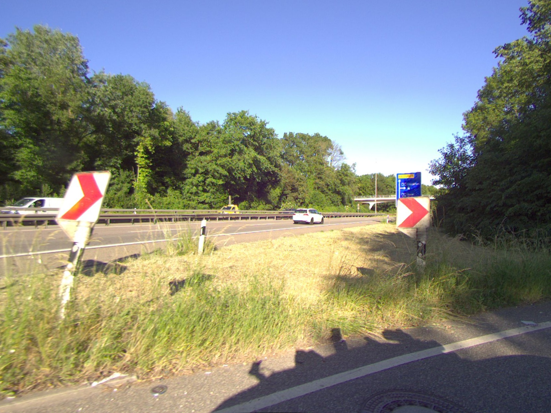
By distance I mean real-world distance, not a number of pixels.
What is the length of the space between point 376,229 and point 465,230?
18.2 feet

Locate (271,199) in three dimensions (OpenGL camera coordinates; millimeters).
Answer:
(-880, 1565, -77880)

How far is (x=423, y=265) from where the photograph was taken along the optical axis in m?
4.77

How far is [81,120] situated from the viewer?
40.9 metres

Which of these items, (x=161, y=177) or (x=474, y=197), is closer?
(x=474, y=197)

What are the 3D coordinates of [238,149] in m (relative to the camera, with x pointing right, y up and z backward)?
(-6.60, 9.72, -60.62)

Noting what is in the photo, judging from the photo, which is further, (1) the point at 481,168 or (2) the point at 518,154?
(1) the point at 481,168

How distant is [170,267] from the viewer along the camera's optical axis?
767 cm

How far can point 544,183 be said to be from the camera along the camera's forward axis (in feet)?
51.3

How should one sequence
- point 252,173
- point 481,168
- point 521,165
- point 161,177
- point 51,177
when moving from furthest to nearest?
point 252,173 > point 161,177 > point 51,177 > point 481,168 > point 521,165

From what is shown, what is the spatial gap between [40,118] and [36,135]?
2490 mm

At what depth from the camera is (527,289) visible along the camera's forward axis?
17.6 feet

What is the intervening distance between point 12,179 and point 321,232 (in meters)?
40.8

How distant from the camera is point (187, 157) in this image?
5721 centimetres

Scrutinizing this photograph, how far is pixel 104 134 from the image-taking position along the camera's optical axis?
45637 millimetres

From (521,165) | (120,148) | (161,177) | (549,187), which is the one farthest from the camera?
(161,177)

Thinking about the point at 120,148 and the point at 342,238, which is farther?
the point at 120,148

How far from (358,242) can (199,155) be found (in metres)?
45.4

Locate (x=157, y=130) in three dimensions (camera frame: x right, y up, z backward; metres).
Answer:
(-16.56, 10.16, -47.79)

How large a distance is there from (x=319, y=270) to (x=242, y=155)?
52410mm

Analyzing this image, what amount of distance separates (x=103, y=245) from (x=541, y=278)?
36.0 ft

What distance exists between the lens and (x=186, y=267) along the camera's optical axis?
8.05 m

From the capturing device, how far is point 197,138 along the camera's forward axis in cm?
5895
